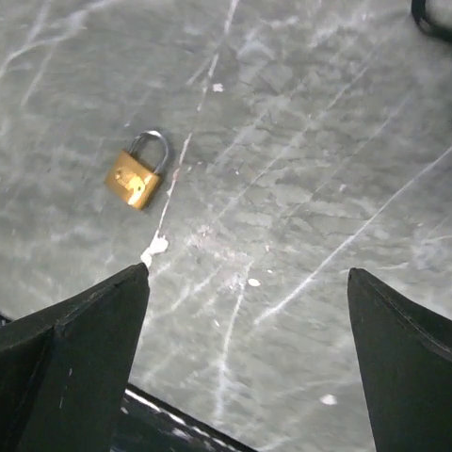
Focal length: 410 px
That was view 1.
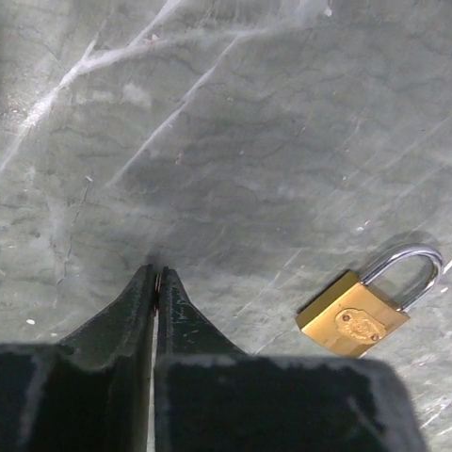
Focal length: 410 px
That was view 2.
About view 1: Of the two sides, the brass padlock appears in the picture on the left.
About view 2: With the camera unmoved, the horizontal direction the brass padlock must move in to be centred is left.
